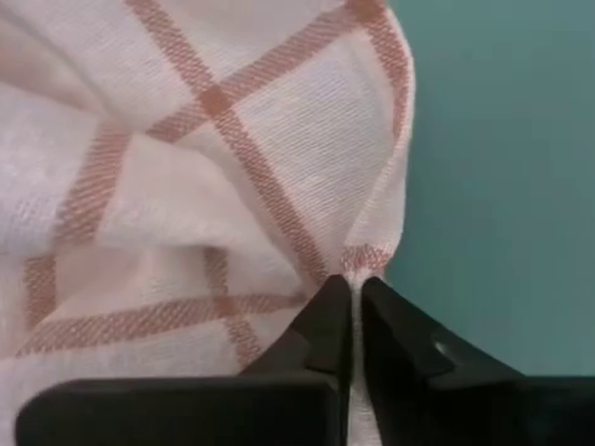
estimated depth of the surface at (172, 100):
5.0 inches
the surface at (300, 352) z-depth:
2.6 inches
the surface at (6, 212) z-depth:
4.5 inches
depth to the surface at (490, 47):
4.6 inches
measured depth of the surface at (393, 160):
4.5 inches
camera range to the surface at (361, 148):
4.7 inches
